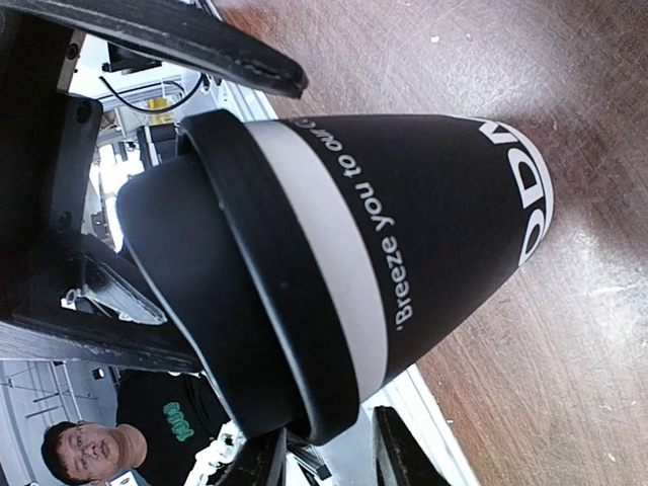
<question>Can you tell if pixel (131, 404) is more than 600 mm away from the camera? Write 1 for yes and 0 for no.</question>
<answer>1</answer>
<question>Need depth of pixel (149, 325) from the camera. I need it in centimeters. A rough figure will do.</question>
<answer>8 cm</answer>
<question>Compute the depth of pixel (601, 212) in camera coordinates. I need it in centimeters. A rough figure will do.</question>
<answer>9 cm</answer>
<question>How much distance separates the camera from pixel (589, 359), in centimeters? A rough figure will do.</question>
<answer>11 cm</answer>
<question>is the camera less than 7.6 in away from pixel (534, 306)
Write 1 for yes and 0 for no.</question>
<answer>1</answer>
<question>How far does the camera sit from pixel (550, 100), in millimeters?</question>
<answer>96 mm</answer>
